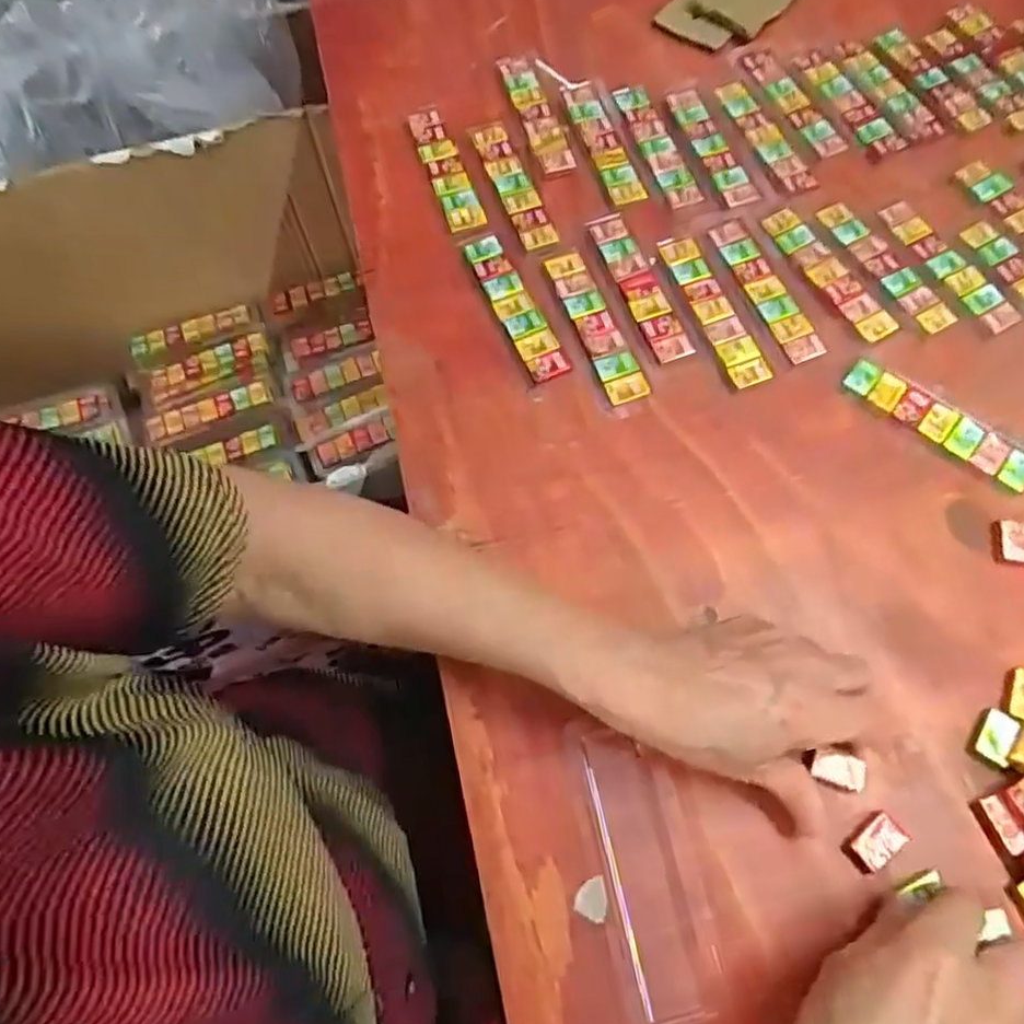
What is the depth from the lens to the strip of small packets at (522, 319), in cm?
48.3
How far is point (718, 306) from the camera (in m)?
0.482
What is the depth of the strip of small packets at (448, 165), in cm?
53.4
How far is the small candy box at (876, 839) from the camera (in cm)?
35.6
